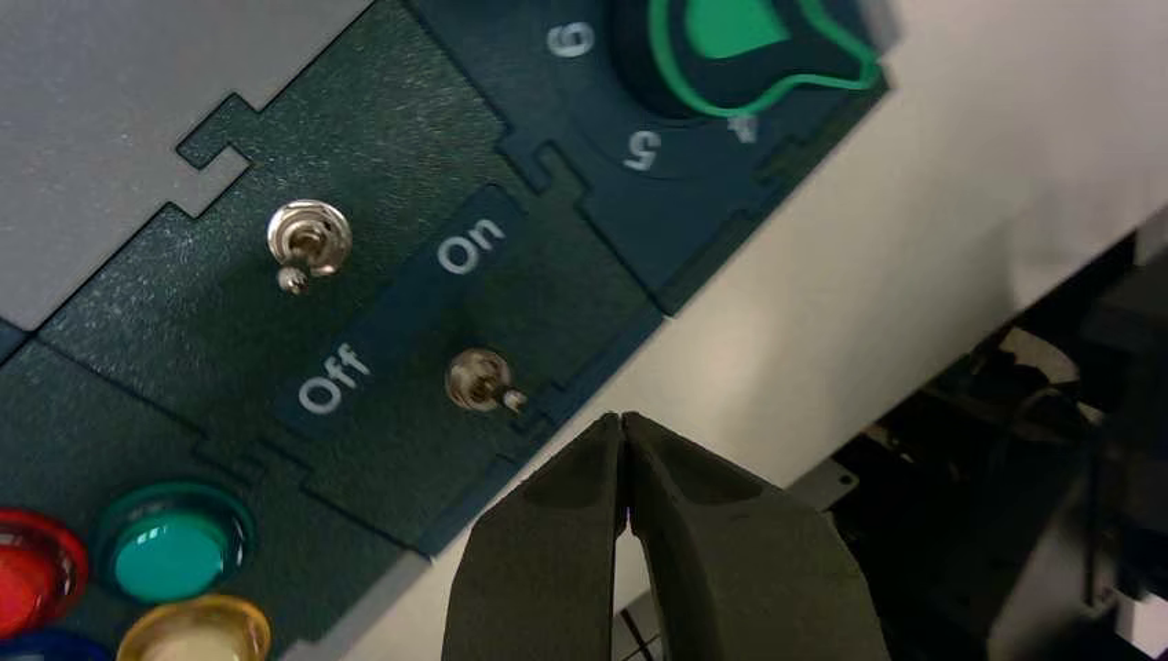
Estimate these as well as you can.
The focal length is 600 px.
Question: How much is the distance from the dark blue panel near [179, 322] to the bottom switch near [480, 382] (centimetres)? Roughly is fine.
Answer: I'd say 7 cm.

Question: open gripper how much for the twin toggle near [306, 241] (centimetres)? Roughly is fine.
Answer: roughly 2 cm

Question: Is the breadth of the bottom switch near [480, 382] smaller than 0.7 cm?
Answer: No.

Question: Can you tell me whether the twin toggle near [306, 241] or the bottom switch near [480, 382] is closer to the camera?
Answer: That would be the twin toggle.

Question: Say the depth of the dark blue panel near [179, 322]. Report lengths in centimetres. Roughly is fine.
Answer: Approximately 13 cm.

